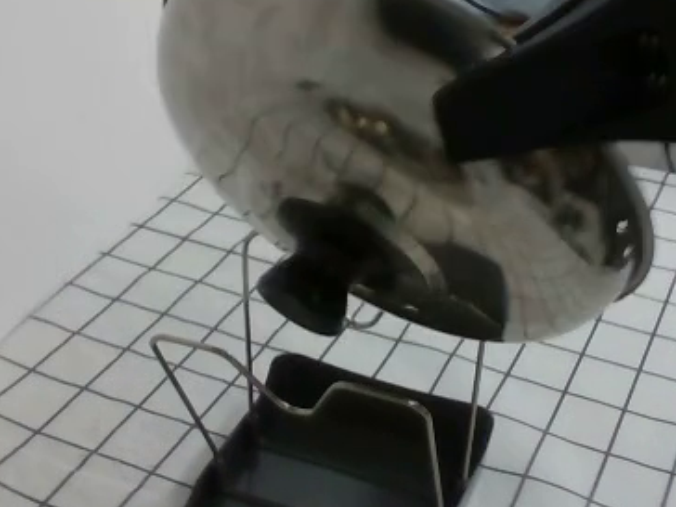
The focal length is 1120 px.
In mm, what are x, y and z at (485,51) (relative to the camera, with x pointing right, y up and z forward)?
(43, 59, 334)

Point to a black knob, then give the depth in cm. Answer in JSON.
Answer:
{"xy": [312, 292], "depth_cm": 43.6}

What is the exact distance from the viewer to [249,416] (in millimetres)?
664

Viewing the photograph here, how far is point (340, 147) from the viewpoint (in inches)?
15.02

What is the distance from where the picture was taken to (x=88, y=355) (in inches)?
29.05

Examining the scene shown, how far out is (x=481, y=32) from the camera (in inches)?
13.09

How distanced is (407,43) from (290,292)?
0.13m

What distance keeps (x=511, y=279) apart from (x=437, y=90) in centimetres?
9.5

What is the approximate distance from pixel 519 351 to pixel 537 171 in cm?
40.1

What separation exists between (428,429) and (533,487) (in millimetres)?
68

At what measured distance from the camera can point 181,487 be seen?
0.63 m

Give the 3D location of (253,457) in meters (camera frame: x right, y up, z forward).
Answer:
(-0.049, -0.119, 0.647)

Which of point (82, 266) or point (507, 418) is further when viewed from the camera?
point (82, 266)

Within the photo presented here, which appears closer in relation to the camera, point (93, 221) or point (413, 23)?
point (413, 23)

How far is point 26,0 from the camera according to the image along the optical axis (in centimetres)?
67.8

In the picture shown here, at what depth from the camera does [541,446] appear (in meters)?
0.67

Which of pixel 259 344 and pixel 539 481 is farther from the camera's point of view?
pixel 259 344

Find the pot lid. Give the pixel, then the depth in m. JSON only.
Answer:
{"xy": [370, 129], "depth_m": 0.370}

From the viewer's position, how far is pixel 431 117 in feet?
1.16
